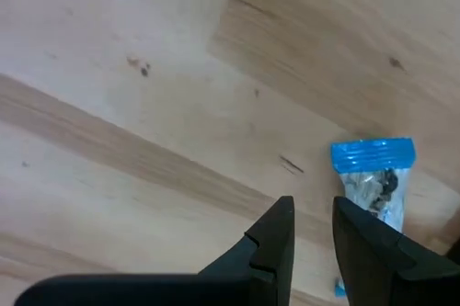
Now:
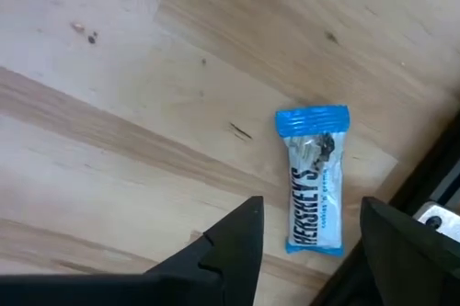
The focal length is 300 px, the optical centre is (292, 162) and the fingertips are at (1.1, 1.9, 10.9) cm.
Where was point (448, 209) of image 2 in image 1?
out of view
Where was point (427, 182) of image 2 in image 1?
out of view
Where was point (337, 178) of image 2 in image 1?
[398, 218]
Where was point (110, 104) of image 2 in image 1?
[158, 136]
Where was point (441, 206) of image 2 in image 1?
out of view
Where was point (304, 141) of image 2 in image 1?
[363, 178]
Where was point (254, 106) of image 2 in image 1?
[308, 138]
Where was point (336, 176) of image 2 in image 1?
[397, 217]
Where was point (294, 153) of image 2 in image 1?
[352, 190]
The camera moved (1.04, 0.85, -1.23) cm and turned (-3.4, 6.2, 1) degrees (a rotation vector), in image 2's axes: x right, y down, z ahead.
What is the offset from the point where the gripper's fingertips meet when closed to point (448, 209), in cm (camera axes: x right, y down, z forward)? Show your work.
Same point in image 1: out of view, so can't triangulate
Estimated depth ≈ 16.0 cm
Right of the camera = (x − centre x) × depth / focal length = (448 − 292) × 16.0 / 300 = 8.3 cm
Down from the camera = (y − centre y) × depth / focal length = (209 − 162) × 16.0 / 300 = 2.5 cm
Offset = (right, down, depth) − fingertips = (8.3, 2.5, 16.0) − (1.1, 1.9, 10.9) = (7.2, 0.6, 5.1) cm
Would the fingertips close on that exact spot? no
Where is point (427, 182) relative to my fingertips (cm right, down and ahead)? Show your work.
Same point in image 1: out of view, so can't triangulate
Estimated depth ≈ 16.2 cm
Right of the camera = (x − centre x) × depth / focal length = (427 − 292) × 16.2 / 300 = 7.3 cm
Down from the camera = (y − centre y) × depth / focal length = (182 − 162) × 16.2 / 300 = 1.1 cm
Offset = (right, down, depth) − fingertips = (7.3, 1.1, 16.2) − (1.1, 1.9, 10.9) = (6.2, -0.8, 5.3) cm
Would the fingertips close on that exact spot? no
